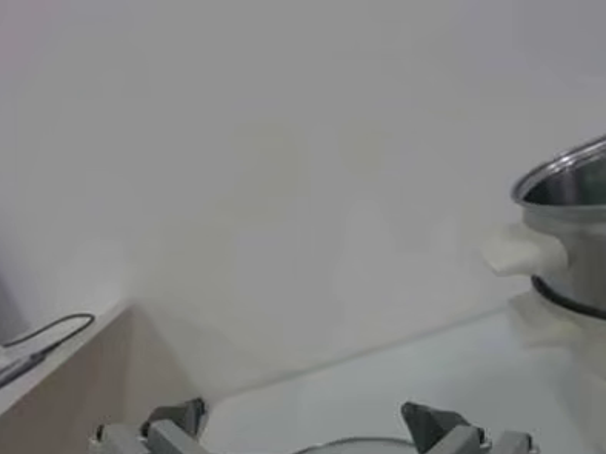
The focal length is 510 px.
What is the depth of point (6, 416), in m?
0.84
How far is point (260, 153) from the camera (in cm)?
68.0
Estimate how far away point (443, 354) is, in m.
0.65
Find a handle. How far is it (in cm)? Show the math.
Position in the image: (520, 253)
Endpoints: (482, 249), (565, 249)
Size in pixels = 565 - 482 = 83 px
Actual size ≈ 5.9 cm
Distance from the camera = focal length × actual size / size in pixels = 510 × 5.9 / 83 = 36.3 cm
